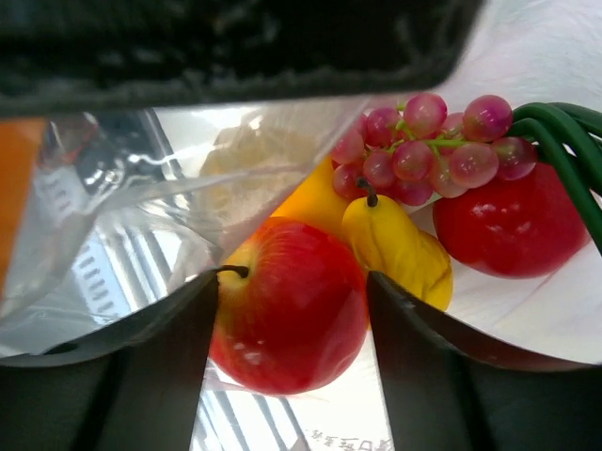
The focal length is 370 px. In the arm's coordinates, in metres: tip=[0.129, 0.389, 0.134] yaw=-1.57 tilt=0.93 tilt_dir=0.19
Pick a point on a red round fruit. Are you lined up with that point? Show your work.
Red round fruit: pixel (517, 229)
Spot straight below the gripper: (291, 278)
Error right in the image: about 0.096 m
Error up in the image: about 0.022 m
Image right, in the arm's axes = (cos(yaw), sin(yaw)) = (cos(-1.57), sin(-1.57)) = (0.001, -1.000)
Image up, in the arm's axes = (-sin(yaw), cos(yaw)) = (1.000, 0.001)
Move = error right * image right + error up * image up = 0.096 * (0.001, -1.000) + 0.022 * (1.000, 0.001) = (0.022, -0.096) m
New position = tip + move = (0.129, 0.389) + (0.022, -0.096) = (0.151, 0.293) m
Length of the move = sqrt(0.022^2 + (-0.096)^2) = 0.098 m
Lined up (within 0.02 m)? 0.098 >= 0.02, so no
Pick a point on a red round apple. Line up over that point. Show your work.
Red round apple: pixel (292, 323)
Spot straight below the gripper: (291, 278)
Error right in the image: about 0.004 m
Error up in the image: about -0.015 m
Image right, in the arm's axes = (cos(yaw), sin(yaw)) = (cos(-1.57), sin(-1.57)) = (0.001, -1.000)
Image up, in the arm's axes = (-sin(yaw), cos(yaw)) = (1.000, 0.001)
Move = error right * image right + error up * image up = 0.004 * (0.001, -1.000) + (-0.015) * (1.000, 0.001) = (-0.015, -0.004) m
New position = tip + move = (0.129, 0.389) + (-0.015, -0.004) = (0.114, 0.385) m
Length of the move = sqrt((-0.015)^2 + (-0.004)^2) = 0.016 m
Lined up to begin with (within 0.02 m)? 0.016 < 0.02, so yes
